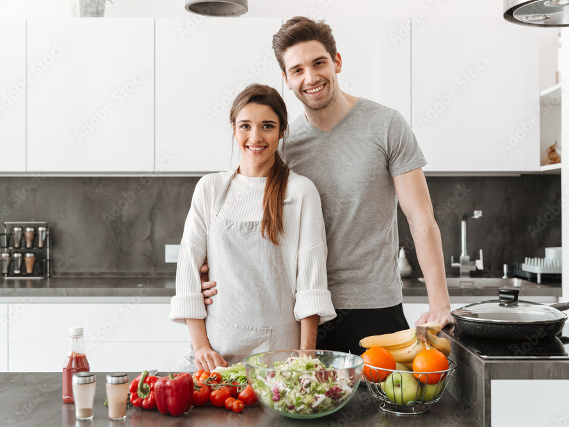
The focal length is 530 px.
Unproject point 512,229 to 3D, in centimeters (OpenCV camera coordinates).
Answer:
(128, 9, 301)

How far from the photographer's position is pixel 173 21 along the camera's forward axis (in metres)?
2.62

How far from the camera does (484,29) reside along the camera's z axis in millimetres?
2612

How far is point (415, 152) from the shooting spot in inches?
62.8

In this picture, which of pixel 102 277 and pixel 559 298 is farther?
pixel 102 277

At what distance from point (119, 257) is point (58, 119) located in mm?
822

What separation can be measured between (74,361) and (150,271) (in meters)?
1.97

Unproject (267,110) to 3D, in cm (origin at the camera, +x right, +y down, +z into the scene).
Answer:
(-5, -30, 152)

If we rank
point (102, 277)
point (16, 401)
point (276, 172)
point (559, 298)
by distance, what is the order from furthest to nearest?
point (102, 277)
point (559, 298)
point (276, 172)
point (16, 401)

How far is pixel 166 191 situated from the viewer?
9.80 ft

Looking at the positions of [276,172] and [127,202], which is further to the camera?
[127,202]

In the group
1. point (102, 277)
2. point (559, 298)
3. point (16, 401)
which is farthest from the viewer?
point (102, 277)

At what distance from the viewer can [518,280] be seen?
2.66 metres

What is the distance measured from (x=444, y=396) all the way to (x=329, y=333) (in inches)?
19.3

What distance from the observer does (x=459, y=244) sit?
9.85ft

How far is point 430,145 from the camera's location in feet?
8.67

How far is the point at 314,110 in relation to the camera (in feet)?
5.32

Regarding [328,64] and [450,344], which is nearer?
[450,344]

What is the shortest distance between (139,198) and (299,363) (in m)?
2.19

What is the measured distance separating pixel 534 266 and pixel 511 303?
169cm

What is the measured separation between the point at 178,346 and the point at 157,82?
4.19 feet

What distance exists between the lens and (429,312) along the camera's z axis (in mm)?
1358

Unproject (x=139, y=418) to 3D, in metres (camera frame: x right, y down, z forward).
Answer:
(-0.27, 0.39, 1.00)
